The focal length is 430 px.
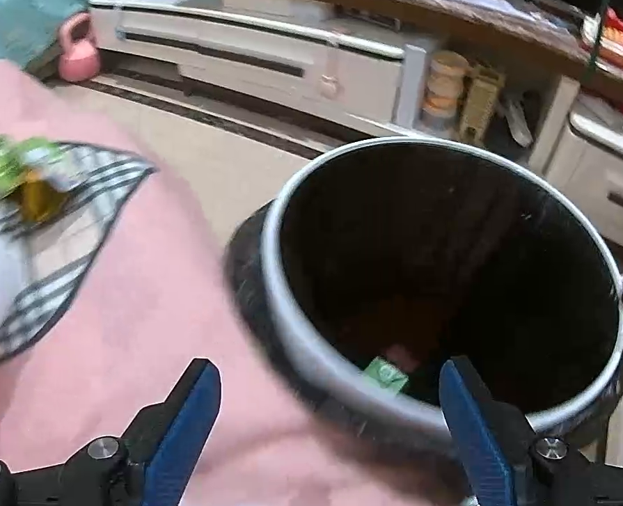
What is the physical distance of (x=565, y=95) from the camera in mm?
801

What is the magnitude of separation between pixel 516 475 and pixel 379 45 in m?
1.000

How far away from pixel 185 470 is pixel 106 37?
5.337ft

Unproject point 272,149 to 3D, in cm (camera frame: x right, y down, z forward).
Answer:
(-10.5, -27.6, 112.0)

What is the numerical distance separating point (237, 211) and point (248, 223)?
73.6 cm

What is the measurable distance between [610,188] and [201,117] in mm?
1118

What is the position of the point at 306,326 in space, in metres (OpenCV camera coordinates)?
(-0.002, 0.029, 0.172)

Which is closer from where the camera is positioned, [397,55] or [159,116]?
[397,55]

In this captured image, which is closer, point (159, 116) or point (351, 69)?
point (351, 69)

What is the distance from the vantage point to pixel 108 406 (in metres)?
0.170

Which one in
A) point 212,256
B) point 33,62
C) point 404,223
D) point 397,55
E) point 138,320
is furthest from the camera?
point 33,62

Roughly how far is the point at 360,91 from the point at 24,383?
98.4 cm

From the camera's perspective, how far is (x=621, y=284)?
19.3 centimetres

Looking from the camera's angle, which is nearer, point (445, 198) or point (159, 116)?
point (445, 198)

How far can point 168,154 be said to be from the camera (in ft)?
3.601

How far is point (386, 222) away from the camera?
303 millimetres

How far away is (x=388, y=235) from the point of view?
1.013ft

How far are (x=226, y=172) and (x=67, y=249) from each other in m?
0.852

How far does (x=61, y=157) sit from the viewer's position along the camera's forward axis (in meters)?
0.273

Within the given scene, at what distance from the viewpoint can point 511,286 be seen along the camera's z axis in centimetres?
28.6

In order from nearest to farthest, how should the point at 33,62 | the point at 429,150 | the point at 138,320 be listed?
the point at 138,320 → the point at 429,150 → the point at 33,62

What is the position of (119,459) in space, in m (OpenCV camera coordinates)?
(-0.037, 0.040, 0.070)

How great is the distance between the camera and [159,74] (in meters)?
1.341
